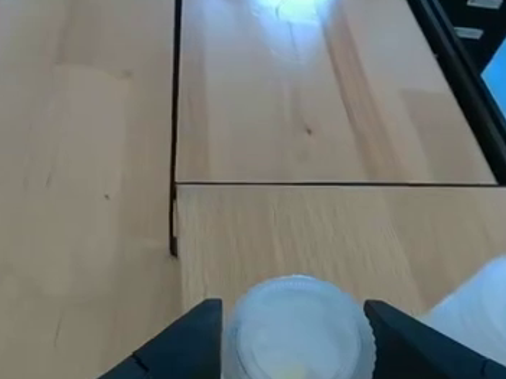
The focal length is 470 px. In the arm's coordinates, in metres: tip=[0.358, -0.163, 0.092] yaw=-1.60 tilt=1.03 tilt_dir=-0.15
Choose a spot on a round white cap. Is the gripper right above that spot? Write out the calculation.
Round white cap: at (289, 363)
Spot straight below the gripper: (293, 326)
Offset right in the picture: about -0.003 m
Offset up in the picture: about -0.012 m
Picture right, in the arm's axes = (cos(yaw), sin(yaw)) = (cos(-1.60), sin(-1.60)) = (-0.029, -1.000)
Picture up, in the arm's axes = (-sin(yaw), cos(yaw)) = (1.000, -0.029)
Move = offset right * picture right + offset up * picture up = -0.003 * (-0.029, -1.000) + (-0.012) * (1.000, -0.029) = (-0.012, 0.003) m
Target = tip + move = (0.358, -0.163) + (-0.012, 0.003) = (0.346, -0.160) m
Length of the move = sqrt((-0.012)^2 + 0.003^2) = 0.012 m
Lined up (within 0.02 m)? 0.012 < 0.02, so yes
